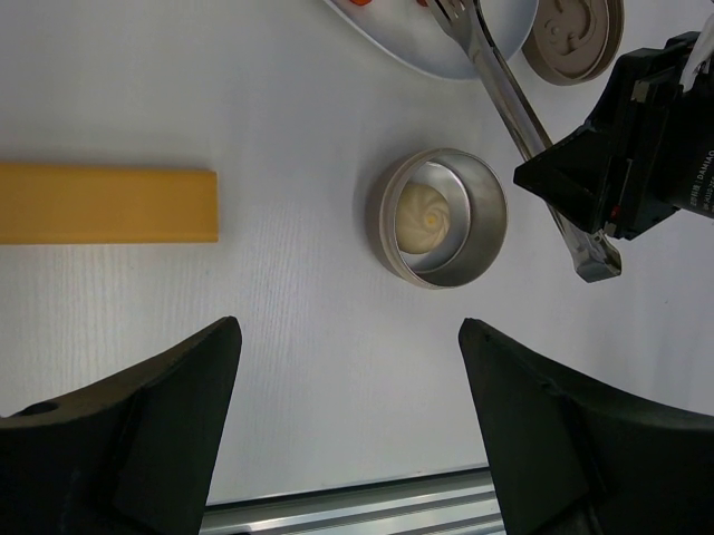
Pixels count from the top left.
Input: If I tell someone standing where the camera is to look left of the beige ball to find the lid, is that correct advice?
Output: no
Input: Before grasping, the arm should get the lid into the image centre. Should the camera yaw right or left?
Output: right
